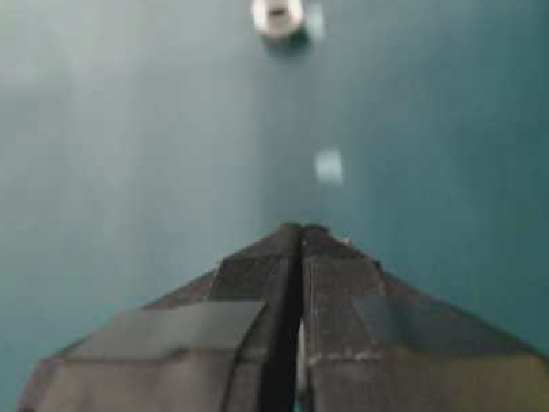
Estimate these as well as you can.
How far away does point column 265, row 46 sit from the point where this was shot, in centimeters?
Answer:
Approx. 43.1 centimeters.
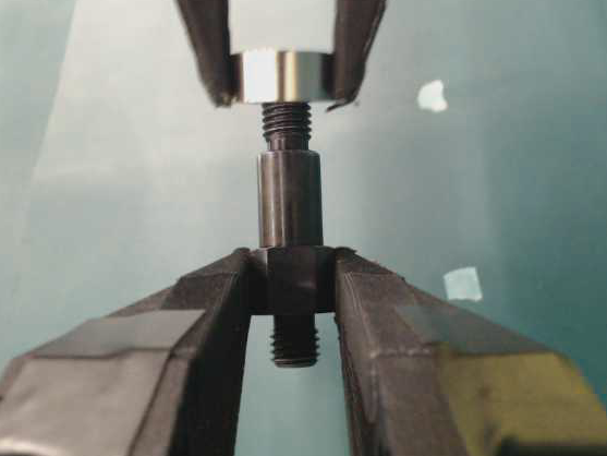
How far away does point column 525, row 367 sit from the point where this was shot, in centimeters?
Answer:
Approx. 8.5 centimeters.
